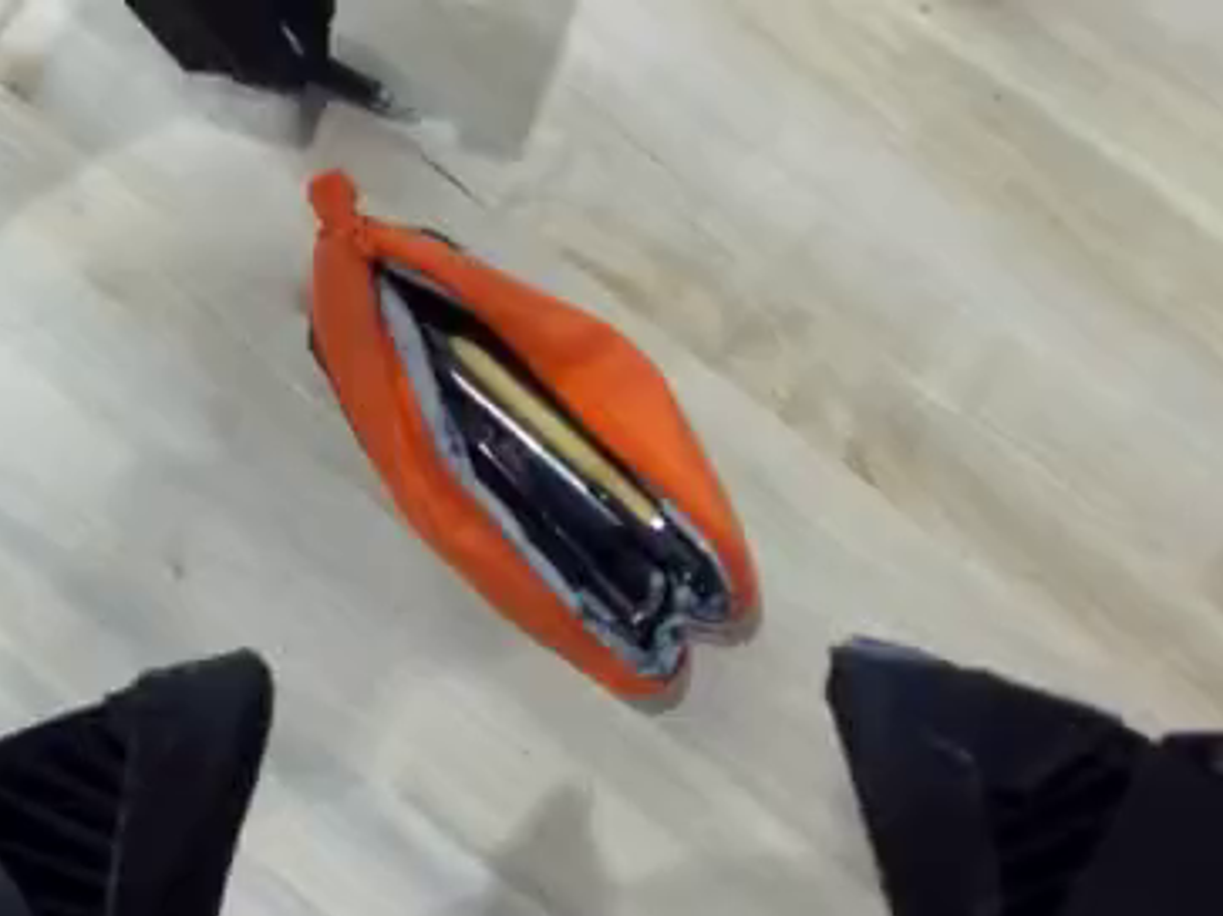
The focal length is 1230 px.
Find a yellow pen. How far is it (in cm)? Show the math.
Pixel: (557, 429)
Endpoints: (448, 336), (663, 525)
Apparent size = sqrt((663 - 448)^2 + (525 - 336)^2) = 286 px
Real size: about 11.0 cm
Depth = focal length * real size / apparent size = 1230 * 11.0 / 286 = 47.3 cm
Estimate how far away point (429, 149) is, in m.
0.554
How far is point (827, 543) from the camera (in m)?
0.522
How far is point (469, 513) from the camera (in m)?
0.480
